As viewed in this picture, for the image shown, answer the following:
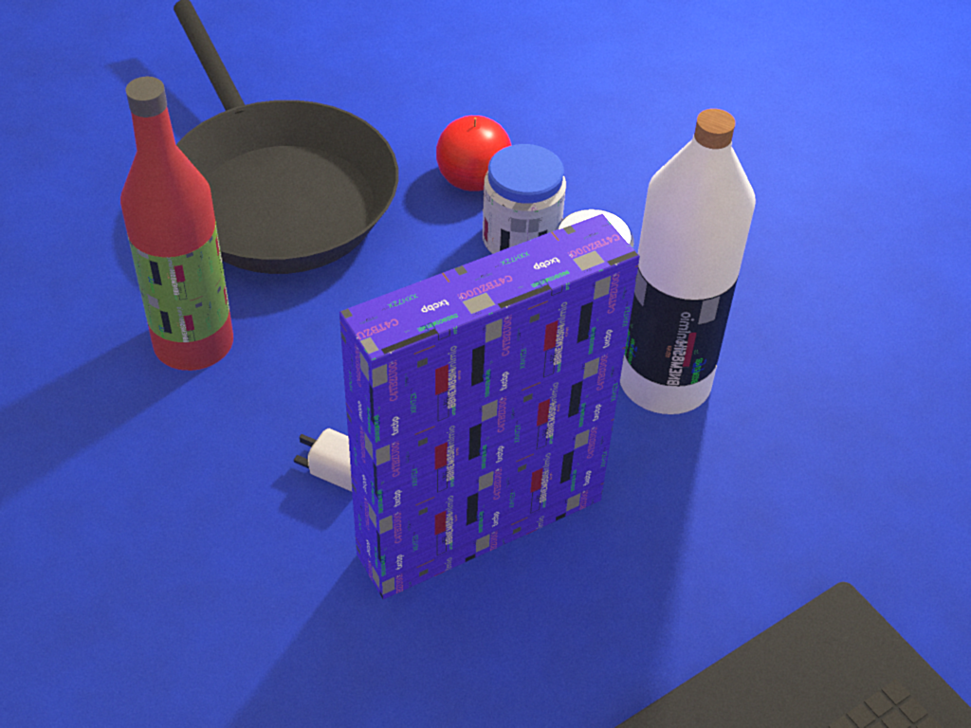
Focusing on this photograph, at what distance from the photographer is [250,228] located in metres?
1.44

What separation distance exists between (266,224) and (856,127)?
0.66m

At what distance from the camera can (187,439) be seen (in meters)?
1.27

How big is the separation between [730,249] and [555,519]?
27.6 centimetres

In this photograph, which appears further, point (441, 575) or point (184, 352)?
point (184, 352)

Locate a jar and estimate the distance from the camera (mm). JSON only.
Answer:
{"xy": [522, 195], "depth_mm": 1355}

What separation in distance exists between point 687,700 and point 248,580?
1.217ft

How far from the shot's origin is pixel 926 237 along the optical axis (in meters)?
1.47

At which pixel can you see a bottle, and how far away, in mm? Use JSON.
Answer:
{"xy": [174, 240], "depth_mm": 1197}

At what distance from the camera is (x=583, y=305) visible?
101.8 centimetres

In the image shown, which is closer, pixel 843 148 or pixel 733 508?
pixel 733 508

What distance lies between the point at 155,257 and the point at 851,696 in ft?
2.22

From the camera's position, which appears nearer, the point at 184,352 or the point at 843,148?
the point at 184,352

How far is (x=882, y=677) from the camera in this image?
112.5 centimetres

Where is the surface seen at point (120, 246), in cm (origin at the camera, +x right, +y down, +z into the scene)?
(-36.7, -11.8, 142.7)

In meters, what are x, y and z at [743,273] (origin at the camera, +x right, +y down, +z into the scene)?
(0.261, -0.091, 1.429)

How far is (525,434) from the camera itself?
1101mm

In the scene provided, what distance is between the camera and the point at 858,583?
119.5cm

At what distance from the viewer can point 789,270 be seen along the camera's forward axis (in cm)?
143.3
